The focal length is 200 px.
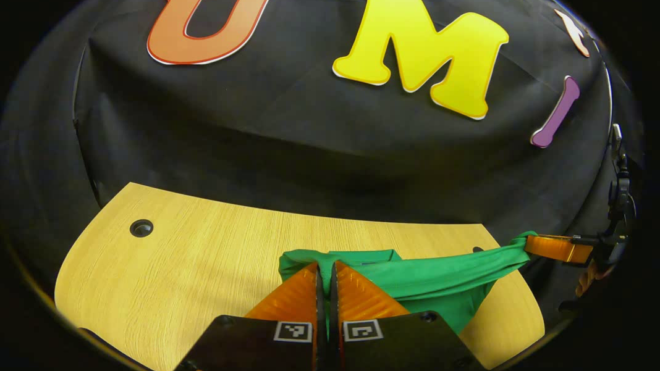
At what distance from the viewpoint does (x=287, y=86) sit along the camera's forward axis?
0.806ft

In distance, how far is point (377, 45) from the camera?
0.710 ft

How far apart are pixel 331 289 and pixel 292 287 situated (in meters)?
0.024

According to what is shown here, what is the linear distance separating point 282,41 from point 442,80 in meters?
0.265

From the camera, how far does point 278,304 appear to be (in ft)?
0.289

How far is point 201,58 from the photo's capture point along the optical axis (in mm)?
190

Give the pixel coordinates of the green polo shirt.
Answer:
(424, 276)

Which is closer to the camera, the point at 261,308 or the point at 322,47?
the point at 261,308

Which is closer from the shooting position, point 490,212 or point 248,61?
point 248,61

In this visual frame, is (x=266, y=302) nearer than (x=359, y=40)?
Yes

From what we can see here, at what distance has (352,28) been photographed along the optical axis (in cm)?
19.7

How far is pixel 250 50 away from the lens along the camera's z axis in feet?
0.659

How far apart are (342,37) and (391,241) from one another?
44.2cm

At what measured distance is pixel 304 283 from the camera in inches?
4.40

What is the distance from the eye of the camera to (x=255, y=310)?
0.259 ft

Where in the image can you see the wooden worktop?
(190, 267)

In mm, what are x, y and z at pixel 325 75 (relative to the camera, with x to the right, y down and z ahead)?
(-6, -179, 243)

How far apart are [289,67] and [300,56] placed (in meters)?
0.025

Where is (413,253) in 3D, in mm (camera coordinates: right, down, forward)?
(180, 169, 381)
